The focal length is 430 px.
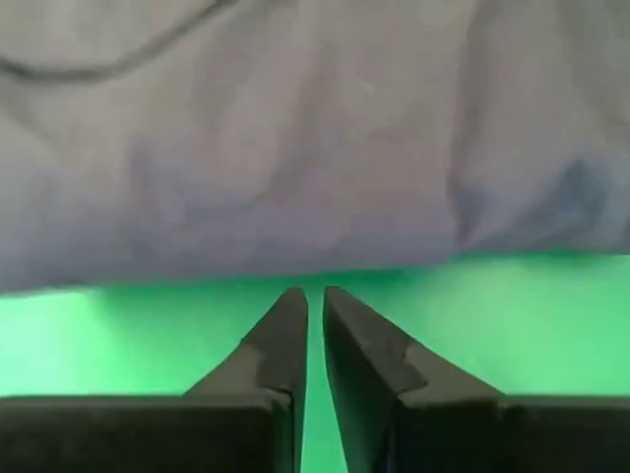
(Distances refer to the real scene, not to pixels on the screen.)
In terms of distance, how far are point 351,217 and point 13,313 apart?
188 millimetres

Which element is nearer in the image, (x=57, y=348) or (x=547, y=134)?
(x=547, y=134)

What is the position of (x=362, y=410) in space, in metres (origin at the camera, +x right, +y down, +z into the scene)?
(0.008, 0.029, 0.073)

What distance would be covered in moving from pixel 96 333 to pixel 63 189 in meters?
0.11

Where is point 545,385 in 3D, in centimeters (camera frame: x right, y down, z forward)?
(8.7, 5.7, 16.9)

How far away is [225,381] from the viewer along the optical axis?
0.06 meters

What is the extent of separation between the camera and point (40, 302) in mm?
203

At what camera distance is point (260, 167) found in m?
0.12

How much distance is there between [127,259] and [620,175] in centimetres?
15.1

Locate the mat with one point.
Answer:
(314, 301)

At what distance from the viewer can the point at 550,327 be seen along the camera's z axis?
6.83 inches

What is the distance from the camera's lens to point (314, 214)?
0.407 ft

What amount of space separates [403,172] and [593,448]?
0.10 meters

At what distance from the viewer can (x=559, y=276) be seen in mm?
178

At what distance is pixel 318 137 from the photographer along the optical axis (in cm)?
12.2

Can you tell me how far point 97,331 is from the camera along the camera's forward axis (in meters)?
0.20

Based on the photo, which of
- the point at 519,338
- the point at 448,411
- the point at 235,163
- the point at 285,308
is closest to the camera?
the point at 448,411

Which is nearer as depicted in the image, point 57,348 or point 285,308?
point 285,308
